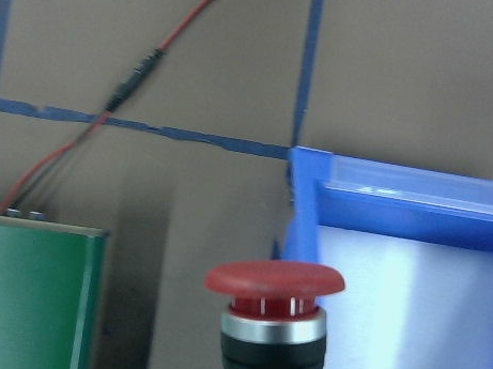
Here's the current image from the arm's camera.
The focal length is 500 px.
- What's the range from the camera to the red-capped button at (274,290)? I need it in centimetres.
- 13.8 cm
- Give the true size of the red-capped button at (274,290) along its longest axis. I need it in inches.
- 1.5 in
